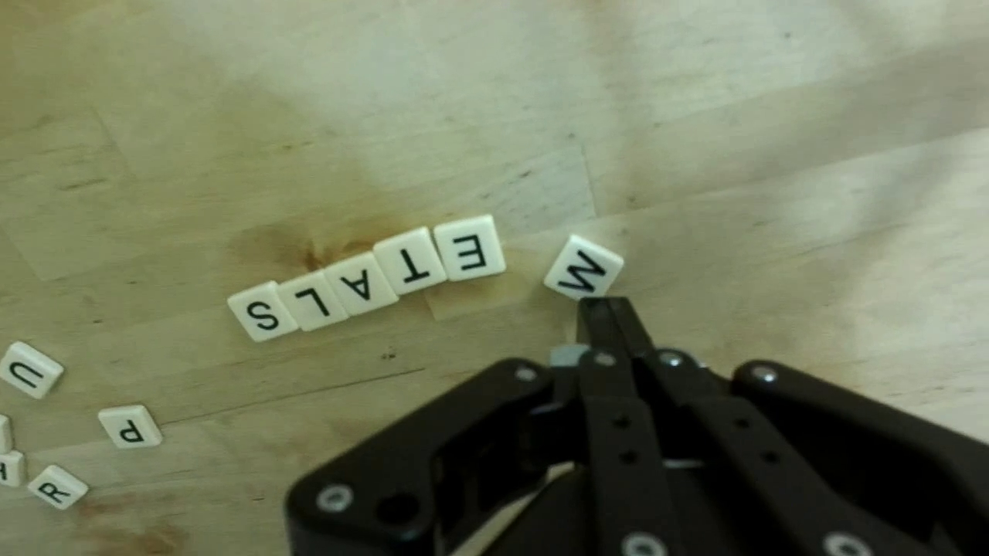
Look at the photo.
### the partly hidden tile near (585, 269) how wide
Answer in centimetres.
around 1.9 centimetres

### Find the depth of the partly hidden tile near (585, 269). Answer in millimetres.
around 179 millimetres

